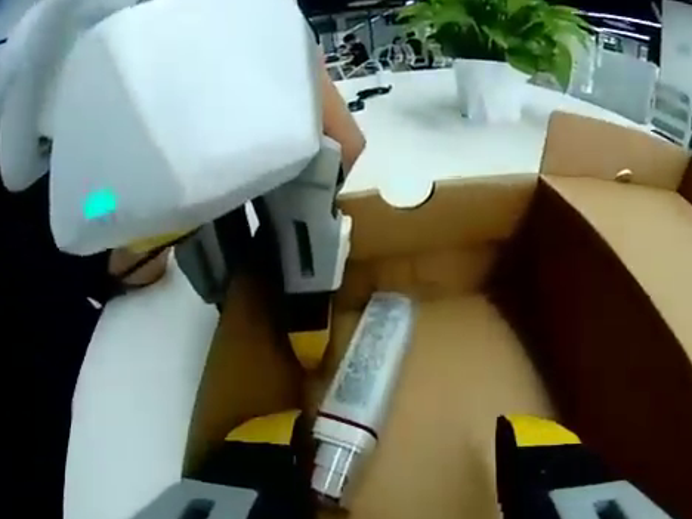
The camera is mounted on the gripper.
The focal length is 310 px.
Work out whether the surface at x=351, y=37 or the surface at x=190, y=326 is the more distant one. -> My answer is the surface at x=351, y=37.
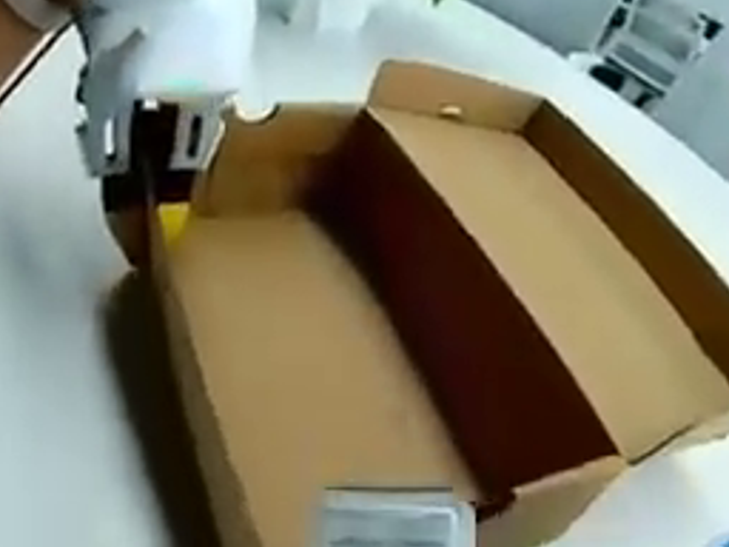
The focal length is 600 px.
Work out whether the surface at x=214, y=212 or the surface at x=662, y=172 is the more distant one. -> My answer is the surface at x=662, y=172.
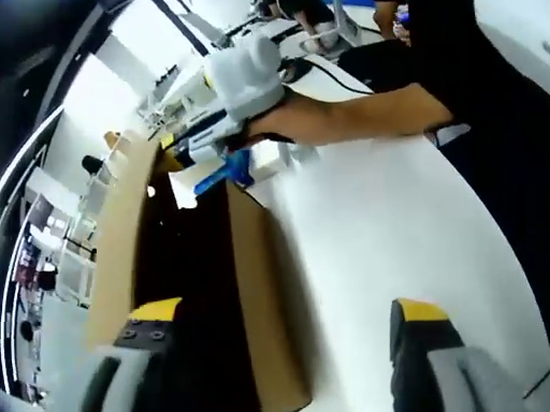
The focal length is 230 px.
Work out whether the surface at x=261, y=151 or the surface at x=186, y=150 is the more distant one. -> My answer is the surface at x=261, y=151.
